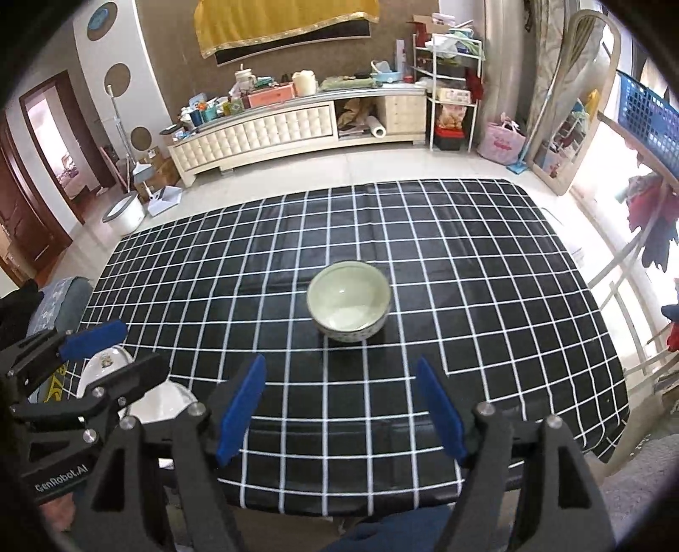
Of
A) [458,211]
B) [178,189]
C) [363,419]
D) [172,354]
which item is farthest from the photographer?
[178,189]

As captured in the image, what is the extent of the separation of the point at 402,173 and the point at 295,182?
56.4 centimetres

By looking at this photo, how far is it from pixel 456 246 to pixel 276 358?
1.047ft

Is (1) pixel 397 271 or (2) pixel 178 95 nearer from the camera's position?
(1) pixel 397 271

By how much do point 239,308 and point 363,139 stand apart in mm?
1389

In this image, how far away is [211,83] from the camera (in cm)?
114.0

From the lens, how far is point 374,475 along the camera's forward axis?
0.221 m

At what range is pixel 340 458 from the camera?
23.6cm

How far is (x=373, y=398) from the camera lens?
0.274m

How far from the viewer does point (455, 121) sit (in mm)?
1202

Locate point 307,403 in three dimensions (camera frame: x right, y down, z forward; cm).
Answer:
(-3.7, 13.2, 27.9)

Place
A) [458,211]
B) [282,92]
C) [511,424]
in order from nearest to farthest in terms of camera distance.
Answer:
[511,424] < [458,211] < [282,92]

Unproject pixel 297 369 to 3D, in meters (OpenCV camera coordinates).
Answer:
(-0.051, 0.098, 0.305)

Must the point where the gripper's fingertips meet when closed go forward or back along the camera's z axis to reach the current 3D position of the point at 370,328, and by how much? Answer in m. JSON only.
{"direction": "forward", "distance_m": 0.143}

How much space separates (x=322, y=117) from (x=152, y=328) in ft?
4.519

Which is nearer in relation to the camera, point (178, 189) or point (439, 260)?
point (439, 260)

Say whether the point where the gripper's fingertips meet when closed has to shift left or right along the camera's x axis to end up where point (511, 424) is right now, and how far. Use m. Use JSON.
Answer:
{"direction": "right", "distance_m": 0.053}

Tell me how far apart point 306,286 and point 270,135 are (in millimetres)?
1322

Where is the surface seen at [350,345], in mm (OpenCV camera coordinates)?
(13, 70, 316)

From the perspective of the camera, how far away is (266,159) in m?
1.422

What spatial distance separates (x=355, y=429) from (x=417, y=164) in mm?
1397

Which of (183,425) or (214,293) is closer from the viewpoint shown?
(183,425)

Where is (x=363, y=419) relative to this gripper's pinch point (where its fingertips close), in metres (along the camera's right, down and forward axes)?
(0.025, 0.107, 0.132)

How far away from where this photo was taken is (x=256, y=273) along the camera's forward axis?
40.4cm

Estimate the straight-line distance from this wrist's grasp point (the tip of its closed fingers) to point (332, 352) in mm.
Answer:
189

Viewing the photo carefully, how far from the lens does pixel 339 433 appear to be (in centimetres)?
25.4

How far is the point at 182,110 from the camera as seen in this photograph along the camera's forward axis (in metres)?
1.165
